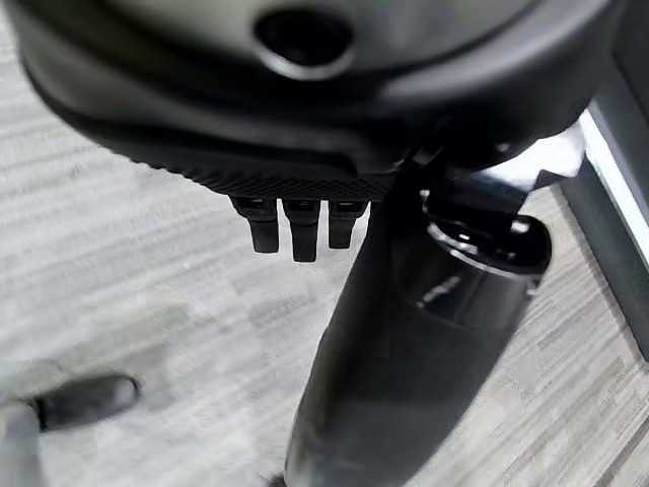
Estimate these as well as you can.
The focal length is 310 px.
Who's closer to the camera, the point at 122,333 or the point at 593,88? The point at 593,88.
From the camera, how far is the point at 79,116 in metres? About 0.053m.
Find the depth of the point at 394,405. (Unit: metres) About 0.069m.
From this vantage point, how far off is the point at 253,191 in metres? About 0.088m.
